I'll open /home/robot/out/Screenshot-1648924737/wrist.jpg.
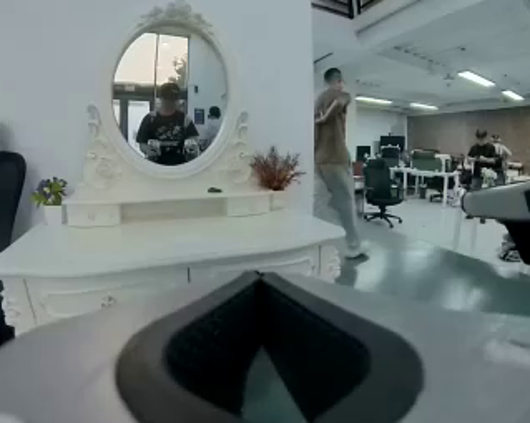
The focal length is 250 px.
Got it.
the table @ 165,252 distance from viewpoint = 0.6 m.
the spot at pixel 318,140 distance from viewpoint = 2.0 m.
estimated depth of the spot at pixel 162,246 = 0.7 m.
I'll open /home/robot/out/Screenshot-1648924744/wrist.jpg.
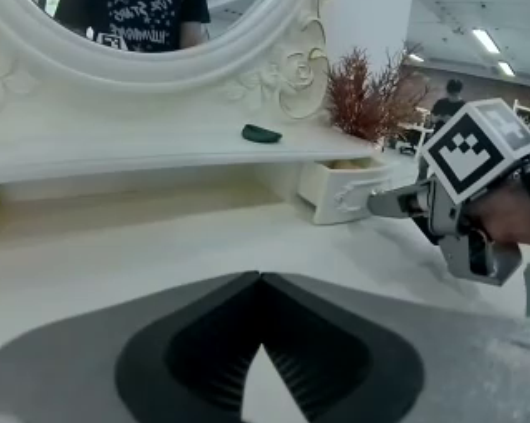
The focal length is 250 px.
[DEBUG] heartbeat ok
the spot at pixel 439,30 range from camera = 2.8 m.
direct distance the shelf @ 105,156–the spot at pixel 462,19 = 4.7 m.
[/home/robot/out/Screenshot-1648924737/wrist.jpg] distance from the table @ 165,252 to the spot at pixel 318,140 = 1.7 m.
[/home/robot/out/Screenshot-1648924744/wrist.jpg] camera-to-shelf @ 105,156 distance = 0.2 m.
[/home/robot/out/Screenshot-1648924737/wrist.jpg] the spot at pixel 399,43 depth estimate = 2.5 m.
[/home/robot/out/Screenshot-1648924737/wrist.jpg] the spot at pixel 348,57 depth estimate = 3.1 m.
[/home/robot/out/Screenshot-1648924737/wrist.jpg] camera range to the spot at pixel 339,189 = 2.1 m.
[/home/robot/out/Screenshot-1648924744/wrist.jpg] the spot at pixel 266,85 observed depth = 0.4 m.
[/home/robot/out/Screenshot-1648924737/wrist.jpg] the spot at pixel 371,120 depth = 4.5 m.
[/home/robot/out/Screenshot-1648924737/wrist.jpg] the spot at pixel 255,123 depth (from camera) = 1.0 m.
